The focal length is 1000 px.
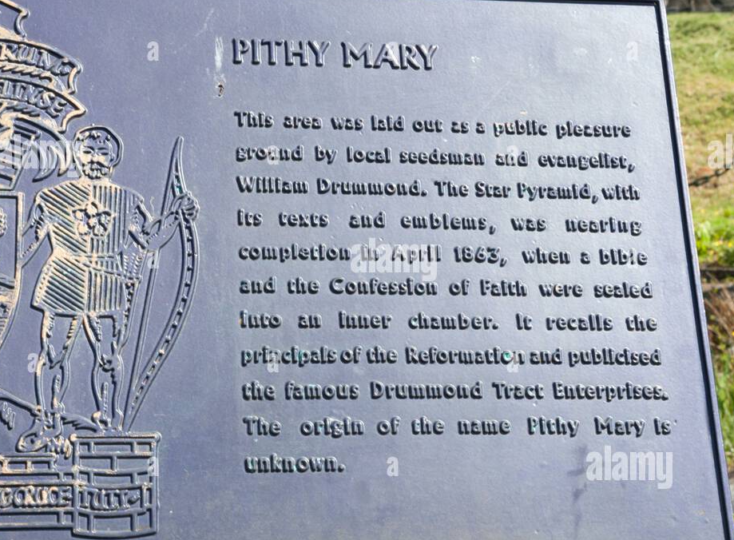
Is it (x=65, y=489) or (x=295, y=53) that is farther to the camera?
(x=295, y=53)

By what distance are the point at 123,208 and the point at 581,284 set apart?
4.04ft

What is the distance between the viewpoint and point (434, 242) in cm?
268

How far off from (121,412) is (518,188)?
3.99ft

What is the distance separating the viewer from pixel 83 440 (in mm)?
2419

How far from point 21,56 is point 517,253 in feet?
4.71

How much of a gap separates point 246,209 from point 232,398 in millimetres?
507

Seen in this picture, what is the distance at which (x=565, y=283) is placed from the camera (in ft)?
8.84

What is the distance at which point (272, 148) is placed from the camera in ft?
8.95

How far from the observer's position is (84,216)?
258cm

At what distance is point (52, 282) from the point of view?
98.9 inches

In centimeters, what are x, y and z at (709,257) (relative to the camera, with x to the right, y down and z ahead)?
(261, -9, 752)

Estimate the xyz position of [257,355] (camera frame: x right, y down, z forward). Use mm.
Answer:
(-277, 218, 2535)

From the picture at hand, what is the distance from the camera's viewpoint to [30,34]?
9.03ft

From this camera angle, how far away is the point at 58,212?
2.59 meters

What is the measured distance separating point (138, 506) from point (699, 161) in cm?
804

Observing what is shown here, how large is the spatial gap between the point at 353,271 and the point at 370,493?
58 cm

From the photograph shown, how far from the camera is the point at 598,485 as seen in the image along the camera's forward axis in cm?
249

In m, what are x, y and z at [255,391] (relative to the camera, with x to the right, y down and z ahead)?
(-0.28, 0.30, 2.50)
